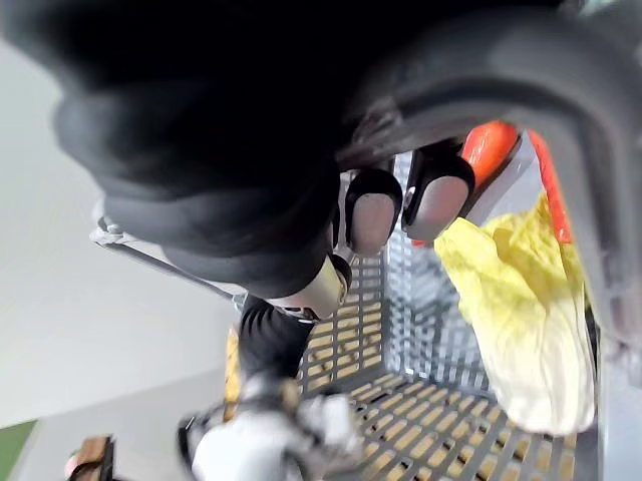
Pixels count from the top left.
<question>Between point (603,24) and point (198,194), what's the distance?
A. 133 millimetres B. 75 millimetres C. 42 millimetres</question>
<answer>B</answer>
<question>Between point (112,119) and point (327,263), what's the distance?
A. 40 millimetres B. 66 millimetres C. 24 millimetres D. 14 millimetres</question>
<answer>B</answer>
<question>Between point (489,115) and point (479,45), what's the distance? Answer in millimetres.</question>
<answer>14 millimetres.</answer>
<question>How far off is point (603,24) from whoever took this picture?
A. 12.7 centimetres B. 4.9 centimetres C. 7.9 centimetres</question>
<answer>B</answer>
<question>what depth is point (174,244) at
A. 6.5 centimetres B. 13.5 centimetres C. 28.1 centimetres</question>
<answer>A</answer>
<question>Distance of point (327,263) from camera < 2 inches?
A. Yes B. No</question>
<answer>B</answer>
